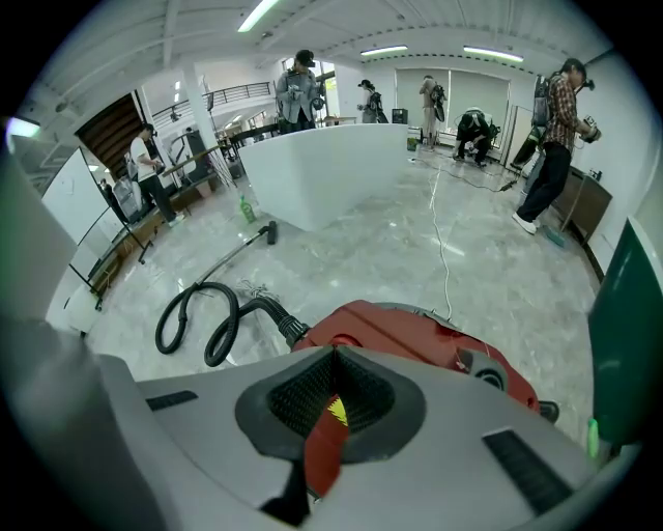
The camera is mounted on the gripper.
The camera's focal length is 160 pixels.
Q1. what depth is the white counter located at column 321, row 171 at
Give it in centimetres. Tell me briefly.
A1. Roughly 81.3cm.

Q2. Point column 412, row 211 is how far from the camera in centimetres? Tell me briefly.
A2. I'd estimate 107.9cm.

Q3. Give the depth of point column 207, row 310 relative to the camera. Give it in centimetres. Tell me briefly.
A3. The depth is 73.7cm.

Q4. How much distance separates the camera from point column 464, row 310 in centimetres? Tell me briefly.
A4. Somewhere near 55.7cm.

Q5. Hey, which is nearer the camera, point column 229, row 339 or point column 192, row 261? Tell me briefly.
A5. Point column 229, row 339, by the look of it.

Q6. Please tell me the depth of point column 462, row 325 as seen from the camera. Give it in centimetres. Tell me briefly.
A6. Roughly 52.1cm.

